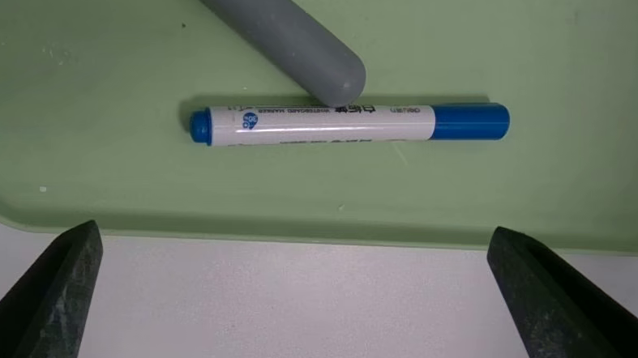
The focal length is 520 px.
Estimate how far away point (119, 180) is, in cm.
22.6
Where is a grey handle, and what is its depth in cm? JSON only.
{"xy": [278, 34], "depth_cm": 20.1}
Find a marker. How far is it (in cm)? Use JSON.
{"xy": [334, 123], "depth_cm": 22.1}
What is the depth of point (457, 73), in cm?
24.1
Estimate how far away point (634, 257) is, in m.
0.30
